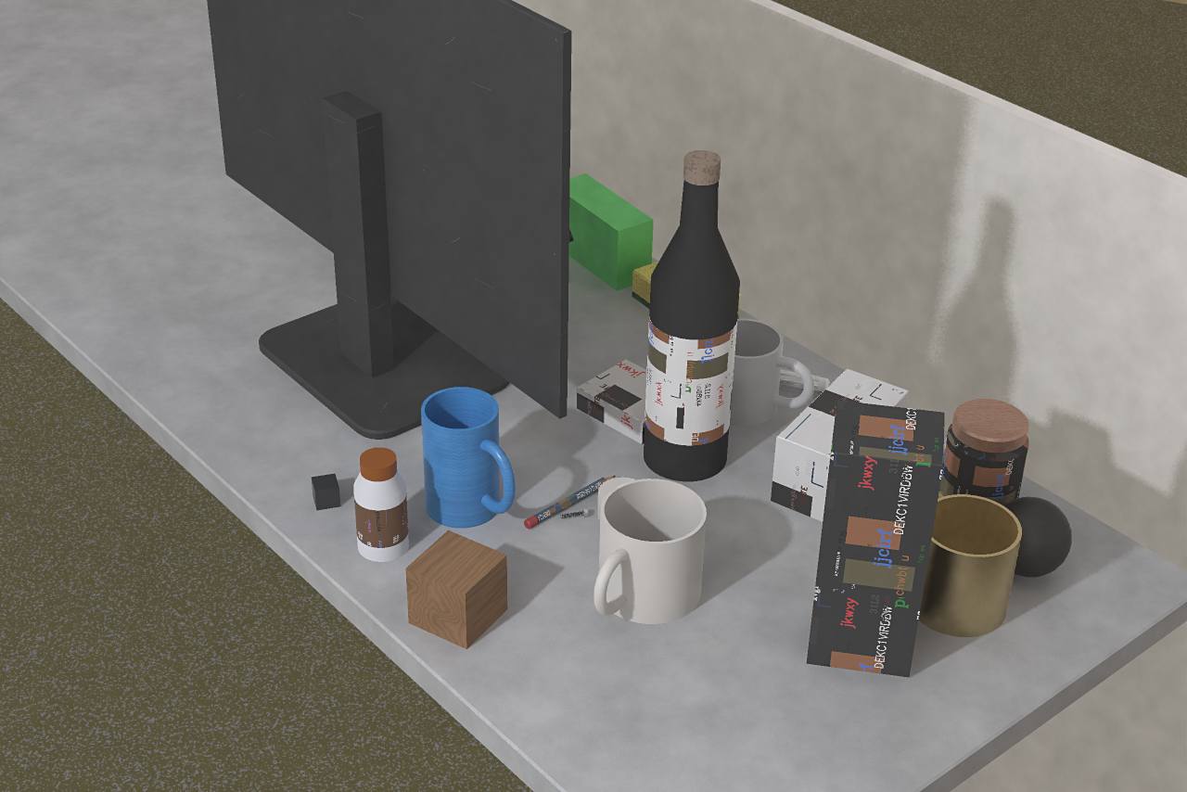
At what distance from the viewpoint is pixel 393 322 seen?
1.78m

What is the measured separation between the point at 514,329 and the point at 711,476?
0.756 ft

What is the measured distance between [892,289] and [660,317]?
0.72 m

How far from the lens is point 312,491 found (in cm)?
155.7

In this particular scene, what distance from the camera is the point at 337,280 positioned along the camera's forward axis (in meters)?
1.69

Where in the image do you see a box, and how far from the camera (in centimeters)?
[875,537], 131.8 centimeters

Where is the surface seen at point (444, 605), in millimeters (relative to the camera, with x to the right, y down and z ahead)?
(-116, 163, 1393)

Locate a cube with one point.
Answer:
[457,589]

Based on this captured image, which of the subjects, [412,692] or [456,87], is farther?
[412,692]

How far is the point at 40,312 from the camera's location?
1806 millimetres

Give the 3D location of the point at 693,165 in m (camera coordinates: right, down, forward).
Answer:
(0.081, -0.186, 1.443)

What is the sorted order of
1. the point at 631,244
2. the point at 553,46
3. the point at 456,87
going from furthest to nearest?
the point at 631,244
the point at 456,87
the point at 553,46

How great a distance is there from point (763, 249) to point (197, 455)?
947 mm

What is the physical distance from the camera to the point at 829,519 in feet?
4.32

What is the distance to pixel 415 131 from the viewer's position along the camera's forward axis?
5.016 ft

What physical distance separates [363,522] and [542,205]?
0.30m

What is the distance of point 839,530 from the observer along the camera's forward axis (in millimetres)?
1320

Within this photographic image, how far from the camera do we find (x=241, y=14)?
67.27 inches

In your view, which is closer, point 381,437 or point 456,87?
point 456,87
